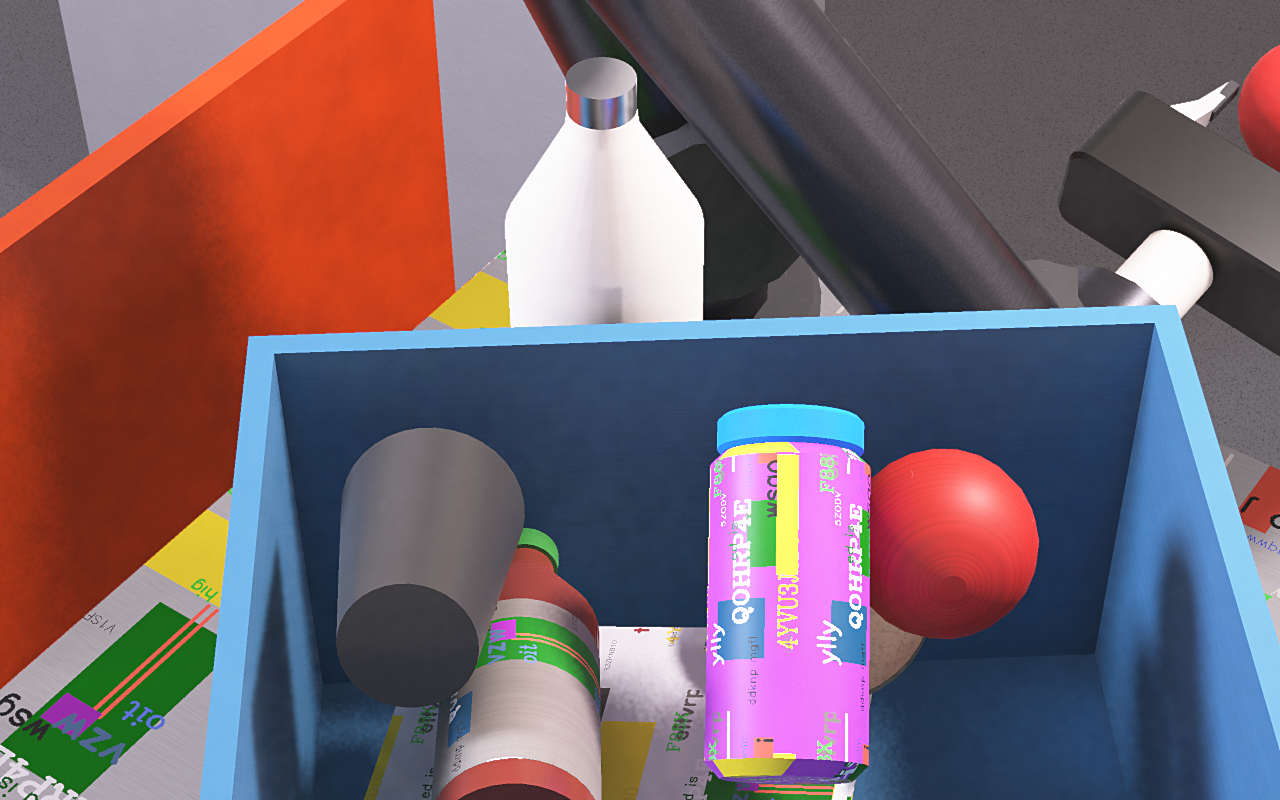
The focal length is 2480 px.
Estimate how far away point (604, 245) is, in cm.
105.9
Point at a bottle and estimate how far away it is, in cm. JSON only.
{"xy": [527, 694], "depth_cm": 97.1}
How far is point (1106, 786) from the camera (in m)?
1.154
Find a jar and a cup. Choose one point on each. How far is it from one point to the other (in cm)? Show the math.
Jar: pixel (788, 597), depth: about 94.6 cm
Cup: pixel (422, 562), depth: about 93.4 cm
Offset across the image: about 13.9 cm
Depth offset = 94.6 - 93.4 = 1.2 cm
Straight-line distance = sqrt(offset across the image^2 + depth offset^2) = sqrt(13.9^2 + 1.2^2) = 14.0 cm
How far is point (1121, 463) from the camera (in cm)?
112.2
